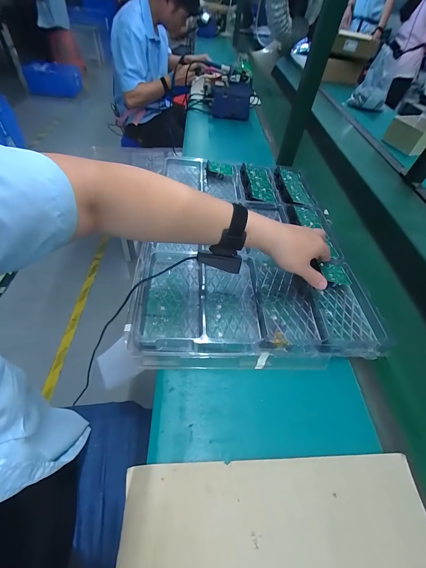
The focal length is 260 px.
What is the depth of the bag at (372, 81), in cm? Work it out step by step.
Endpoints: (390, 46), (350, 107)
Physical size ≈ 33.3 cm
Size in pixels = √((390 - 350)² + (107 - 46)²) = 73 px
Distance = focal length · physical size / size in pixels = 260 · 33.3 / 73 = 118.6 cm
